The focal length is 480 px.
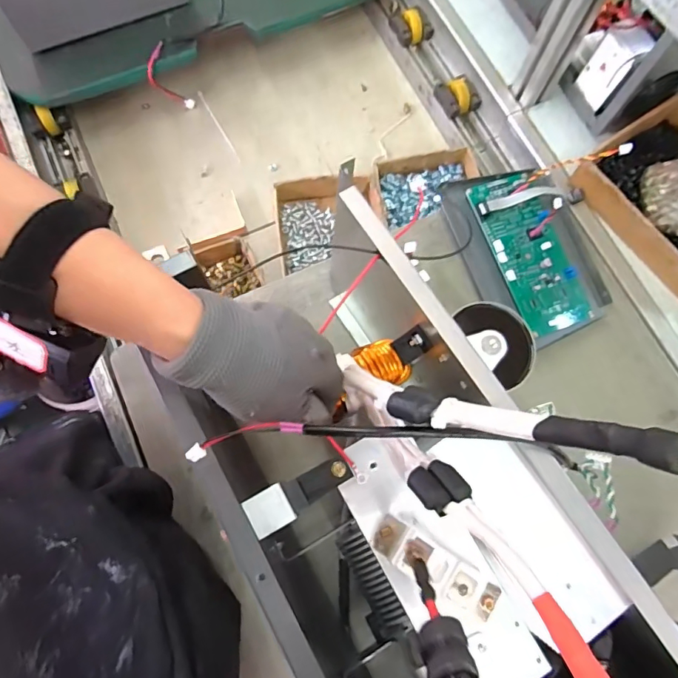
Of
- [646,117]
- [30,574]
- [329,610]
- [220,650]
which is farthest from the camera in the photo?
[646,117]

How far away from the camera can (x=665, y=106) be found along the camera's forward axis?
605 mm

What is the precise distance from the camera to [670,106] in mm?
609

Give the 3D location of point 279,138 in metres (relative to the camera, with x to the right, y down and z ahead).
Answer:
(-0.093, -0.313, 0.743)

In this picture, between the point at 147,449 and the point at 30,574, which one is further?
the point at 147,449

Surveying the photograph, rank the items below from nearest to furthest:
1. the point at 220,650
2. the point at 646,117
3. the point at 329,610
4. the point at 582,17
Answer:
the point at 220,650
the point at 329,610
the point at 582,17
the point at 646,117

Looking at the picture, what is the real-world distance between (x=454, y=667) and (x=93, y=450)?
1.274 ft

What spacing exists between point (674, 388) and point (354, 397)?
0.44 metres

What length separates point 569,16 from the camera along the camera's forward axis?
547mm

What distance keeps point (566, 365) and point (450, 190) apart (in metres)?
0.26

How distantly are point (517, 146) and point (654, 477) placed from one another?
0.47m

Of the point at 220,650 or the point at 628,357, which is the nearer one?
the point at 220,650

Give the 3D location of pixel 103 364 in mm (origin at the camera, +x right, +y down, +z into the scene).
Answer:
(-275, 30, 557)

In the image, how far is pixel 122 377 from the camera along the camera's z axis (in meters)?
0.56

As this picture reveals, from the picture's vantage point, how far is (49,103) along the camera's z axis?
668 mm

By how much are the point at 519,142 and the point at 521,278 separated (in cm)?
24.2

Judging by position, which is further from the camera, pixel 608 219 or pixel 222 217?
pixel 222 217

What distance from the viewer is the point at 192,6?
706 mm

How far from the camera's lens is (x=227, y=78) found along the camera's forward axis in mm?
774

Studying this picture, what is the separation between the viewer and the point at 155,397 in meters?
0.56

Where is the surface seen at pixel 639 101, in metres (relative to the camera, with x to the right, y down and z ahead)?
(0.366, -0.289, 0.581)

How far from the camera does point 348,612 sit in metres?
0.48

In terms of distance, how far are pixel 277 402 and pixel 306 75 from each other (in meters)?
0.70
